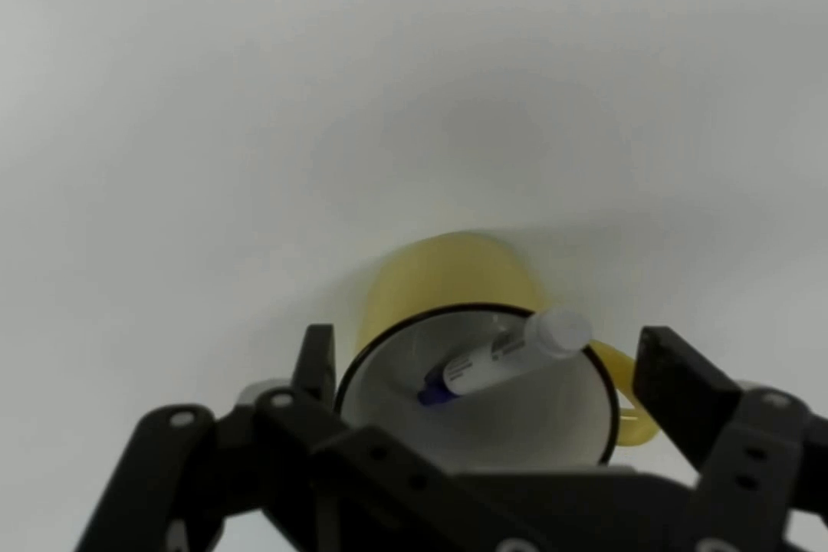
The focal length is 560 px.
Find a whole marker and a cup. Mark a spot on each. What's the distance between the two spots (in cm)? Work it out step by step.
Whole marker: pixel (552, 338), depth ≈ 15.0 cm
Cup: pixel (457, 292), depth ≈ 18.5 cm
Gap in the image plane ≈ 2.3 cm
Depth gap = 18.5 − 15.0 = 3.5 cm
Total distance = √(gap in the image plane² + depth gap²) = √(2.3² + 3.5²) = 4.2 cm
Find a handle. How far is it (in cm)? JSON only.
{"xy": [637, 426], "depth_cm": 20.6}
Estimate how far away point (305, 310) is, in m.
0.270
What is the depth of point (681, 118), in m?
0.229
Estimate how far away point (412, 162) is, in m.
0.239
